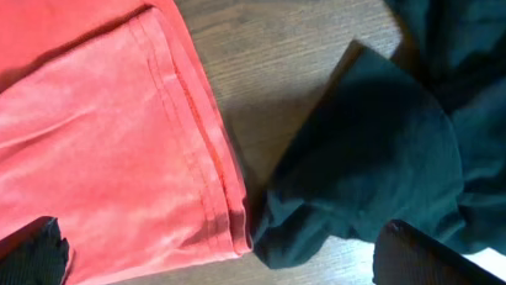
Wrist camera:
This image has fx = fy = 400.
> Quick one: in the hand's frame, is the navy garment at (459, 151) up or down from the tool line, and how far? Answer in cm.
4.0 centimeters down
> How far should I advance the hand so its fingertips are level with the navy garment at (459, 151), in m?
0.101 meters
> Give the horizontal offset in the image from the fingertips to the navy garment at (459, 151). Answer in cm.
12.2 centimeters to the right
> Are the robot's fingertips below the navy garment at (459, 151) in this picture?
yes
